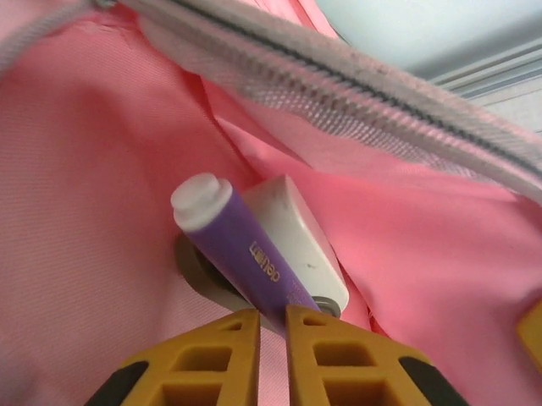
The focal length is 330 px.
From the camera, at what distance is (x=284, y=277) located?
91mm

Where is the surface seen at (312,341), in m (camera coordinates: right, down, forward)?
(0.009, 0.030, 0.071)

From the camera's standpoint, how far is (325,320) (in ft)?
0.267

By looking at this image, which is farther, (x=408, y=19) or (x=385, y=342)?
(x=408, y=19)

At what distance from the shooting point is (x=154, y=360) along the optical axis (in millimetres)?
65

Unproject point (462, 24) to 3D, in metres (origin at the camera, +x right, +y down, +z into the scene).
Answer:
(0.334, -0.305, 0.563)

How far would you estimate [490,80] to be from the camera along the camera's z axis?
593 mm

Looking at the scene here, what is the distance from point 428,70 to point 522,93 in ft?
0.595

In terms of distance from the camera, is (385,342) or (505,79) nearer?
(385,342)

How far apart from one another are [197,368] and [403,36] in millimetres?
676

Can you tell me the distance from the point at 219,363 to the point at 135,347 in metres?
0.043

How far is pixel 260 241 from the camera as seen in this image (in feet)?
0.270

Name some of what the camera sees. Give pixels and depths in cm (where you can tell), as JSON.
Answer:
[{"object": "white eraser", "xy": [301, 237]}, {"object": "purple pen", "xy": [246, 254], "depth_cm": 7.9}, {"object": "backpack", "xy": [102, 169]}]

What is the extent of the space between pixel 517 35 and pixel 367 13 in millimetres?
272

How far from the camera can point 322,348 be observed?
0.234ft

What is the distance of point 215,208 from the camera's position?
71 mm

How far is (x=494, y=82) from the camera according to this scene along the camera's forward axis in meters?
0.588
